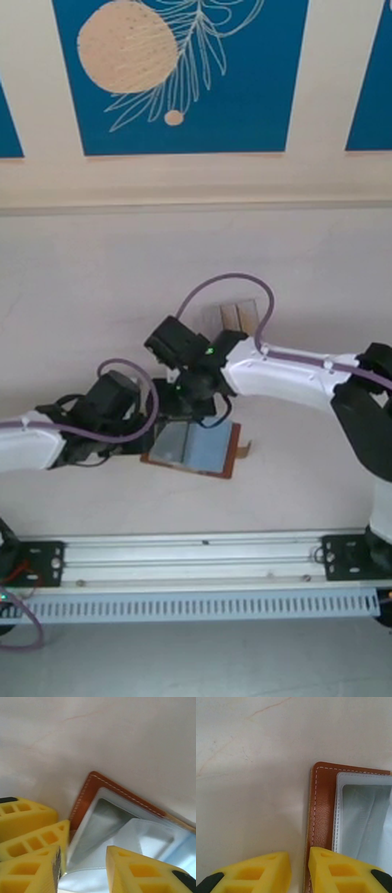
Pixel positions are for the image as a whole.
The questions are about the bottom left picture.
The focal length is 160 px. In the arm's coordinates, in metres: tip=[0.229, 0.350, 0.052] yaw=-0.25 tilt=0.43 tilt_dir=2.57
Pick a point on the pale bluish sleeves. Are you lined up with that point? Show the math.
Pale bluish sleeves: pixel (143, 838)
Spot straight below the gripper: (100, 826)
Offset right in the image ≈ 0.031 m
Offset up in the image ≈ 0.000 m
Image right, in the arm's axes = (cos(yaw), sin(yaw)) = (cos(-0.25), sin(-0.25)) = (0.969, -0.247)
Image up, in the arm's axes = (-sin(yaw), cos(yaw)) = (0.247, 0.969)
Move = offset right × image right + offset up × image up = 0.031 × (0.969, -0.247) + 0.000 × (0.247, 0.969) = (0.030, -0.008) m
New position = tip + move = (0.229, 0.350) + (0.030, -0.008) = (0.259, 0.342) m
Length of the move = √(0.030² + (-0.008)²) = 0.031 m
Lined up (within 0.02 m)? 0.031 ≥ 0.02, so no
